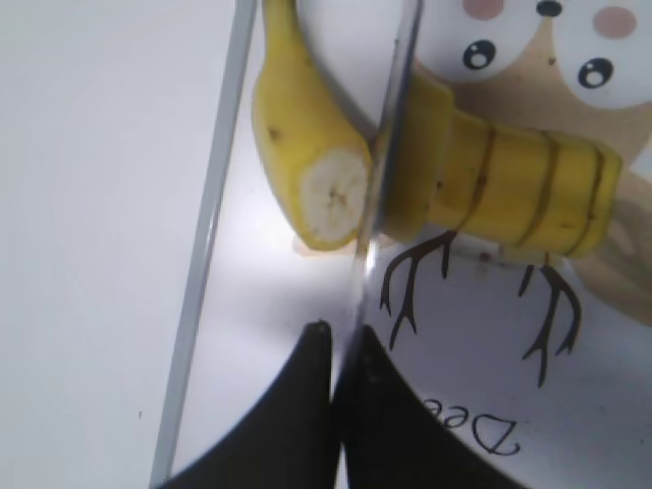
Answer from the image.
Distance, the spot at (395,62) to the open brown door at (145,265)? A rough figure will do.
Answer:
Open brown door not visible
Taking 7 centimeters as the threshold, is the slices at (510,183) beyond it from the camera?
Answer:
Yes
